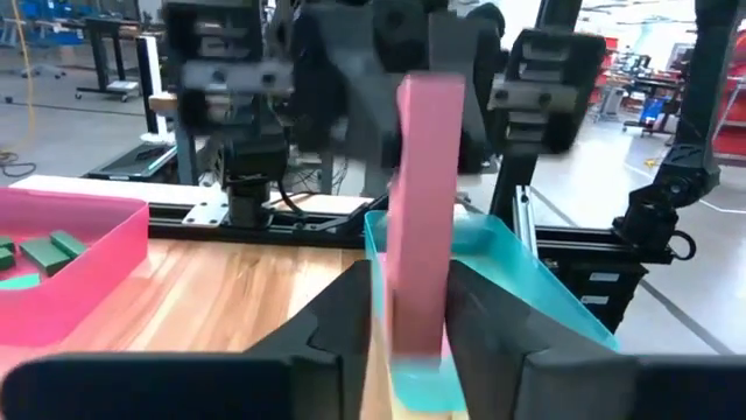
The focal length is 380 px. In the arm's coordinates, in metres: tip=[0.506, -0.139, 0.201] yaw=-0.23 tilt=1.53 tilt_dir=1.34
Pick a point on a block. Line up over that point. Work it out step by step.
Block: at (420, 315)
Spot straight below the gripper: (410, 279)
Error right in the image ≈ 0.001 m
Error up in the image ≈ -0.015 m
Image right, in the arm's axes = (cos(yaw), sin(yaw)) = (cos(-0.23), sin(-0.23)) = (0.974, -0.228)
Image up, in the arm's axes = (-sin(yaw), cos(yaw)) = (0.228, 0.974)
Move = error right · image right + error up · image up = 0.001 · (0.974, -0.228) + (-0.015) · (0.228, 0.974) = (-0.002, -0.015) m
Goal = tip + move = (0.506, -0.139) + (-0.002, -0.015) = (0.504, -0.154) m
Distance to move = √((-0.002)² + (-0.015)²) = 0.015 m
Lined up before the move (within 0.02 m)? 0.015 < 0.02, so yes
